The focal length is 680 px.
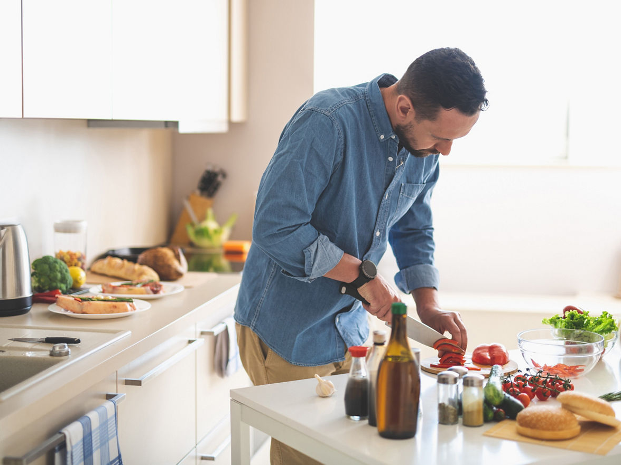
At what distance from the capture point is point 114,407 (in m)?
1.63

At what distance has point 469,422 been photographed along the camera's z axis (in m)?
1.27

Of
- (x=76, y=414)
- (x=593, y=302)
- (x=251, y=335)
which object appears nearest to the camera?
(x=76, y=414)

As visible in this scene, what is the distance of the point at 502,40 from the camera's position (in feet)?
12.6

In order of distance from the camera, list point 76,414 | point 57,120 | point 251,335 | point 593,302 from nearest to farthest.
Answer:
1. point 76,414
2. point 251,335
3. point 57,120
4. point 593,302

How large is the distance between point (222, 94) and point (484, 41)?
5.06ft

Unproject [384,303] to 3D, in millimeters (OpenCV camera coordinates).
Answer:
(177, 171, 1634)

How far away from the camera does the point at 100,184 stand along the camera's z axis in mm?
2895

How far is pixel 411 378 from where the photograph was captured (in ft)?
3.85

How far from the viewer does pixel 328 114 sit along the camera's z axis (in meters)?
1.68

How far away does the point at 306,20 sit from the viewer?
370cm

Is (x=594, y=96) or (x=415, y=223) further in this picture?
(x=594, y=96)

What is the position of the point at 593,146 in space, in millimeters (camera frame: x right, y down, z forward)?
(1568, -474, 3803)

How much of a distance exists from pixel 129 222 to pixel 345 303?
1.68 metres

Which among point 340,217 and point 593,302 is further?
point 593,302

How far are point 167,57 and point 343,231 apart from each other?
1.27 meters

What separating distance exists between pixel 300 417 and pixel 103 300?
0.98 m

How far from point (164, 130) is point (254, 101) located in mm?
529

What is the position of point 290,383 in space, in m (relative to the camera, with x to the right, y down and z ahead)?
(-0.04, 0.34, 1.51)

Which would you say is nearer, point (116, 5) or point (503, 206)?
point (116, 5)

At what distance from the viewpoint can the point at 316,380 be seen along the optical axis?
1.52 meters

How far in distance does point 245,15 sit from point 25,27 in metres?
2.15

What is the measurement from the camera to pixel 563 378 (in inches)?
60.9
